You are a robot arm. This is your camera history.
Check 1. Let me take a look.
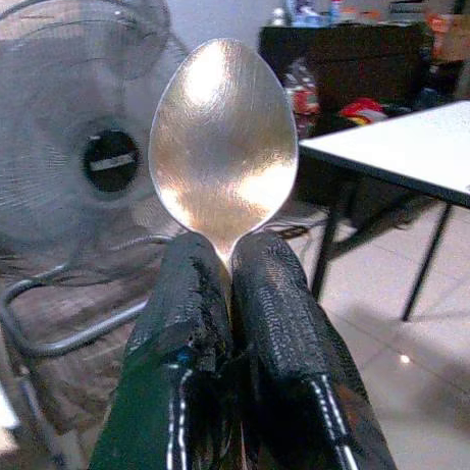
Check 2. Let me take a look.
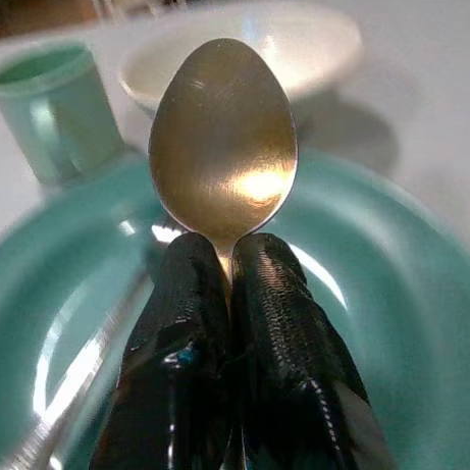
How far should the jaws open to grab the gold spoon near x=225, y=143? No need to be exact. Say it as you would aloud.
five centimetres
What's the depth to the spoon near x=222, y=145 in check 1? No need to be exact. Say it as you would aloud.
twelve centimetres
